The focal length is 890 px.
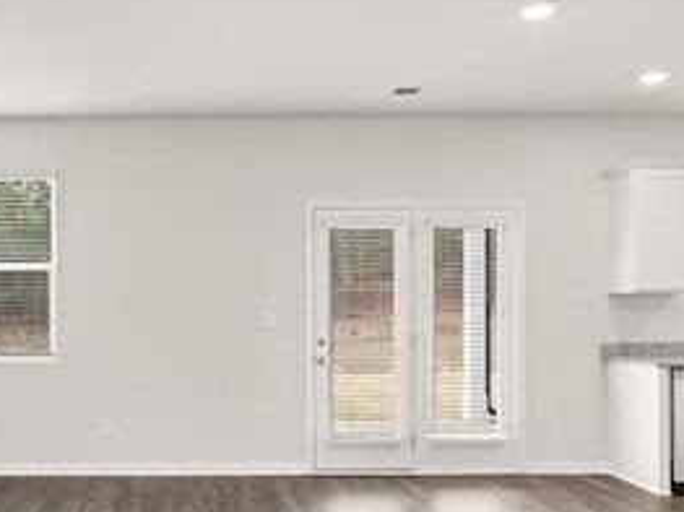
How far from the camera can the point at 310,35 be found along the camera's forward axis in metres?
4.58

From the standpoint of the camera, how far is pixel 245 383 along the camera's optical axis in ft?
21.3

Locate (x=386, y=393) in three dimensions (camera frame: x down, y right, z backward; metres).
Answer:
(1.02, 0.31, -6.68)

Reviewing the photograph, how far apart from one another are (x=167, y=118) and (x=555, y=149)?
287 cm

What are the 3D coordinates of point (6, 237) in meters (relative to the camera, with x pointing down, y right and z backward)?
(-0.14, -2.50, -6.35)

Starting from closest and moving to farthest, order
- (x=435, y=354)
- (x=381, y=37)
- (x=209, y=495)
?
(x=381, y=37)
(x=209, y=495)
(x=435, y=354)

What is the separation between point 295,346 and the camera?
6.58 metres

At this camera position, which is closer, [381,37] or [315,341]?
[381,37]

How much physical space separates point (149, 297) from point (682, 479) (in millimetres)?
3824

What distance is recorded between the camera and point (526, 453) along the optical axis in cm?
679

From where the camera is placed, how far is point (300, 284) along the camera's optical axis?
261 inches

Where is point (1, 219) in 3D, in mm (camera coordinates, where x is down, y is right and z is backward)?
(-279, -2535, -6351)

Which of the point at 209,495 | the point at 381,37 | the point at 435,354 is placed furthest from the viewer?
the point at 435,354

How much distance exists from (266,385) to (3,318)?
2.02m

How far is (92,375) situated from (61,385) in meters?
0.24

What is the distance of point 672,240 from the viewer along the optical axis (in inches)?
265

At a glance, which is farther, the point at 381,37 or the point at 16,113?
the point at 16,113

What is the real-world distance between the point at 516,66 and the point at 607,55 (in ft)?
1.55

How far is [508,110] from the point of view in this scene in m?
6.65

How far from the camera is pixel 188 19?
4.23 meters

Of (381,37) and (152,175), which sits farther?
(152,175)

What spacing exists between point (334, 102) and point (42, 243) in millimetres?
2354

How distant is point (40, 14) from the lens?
4031mm
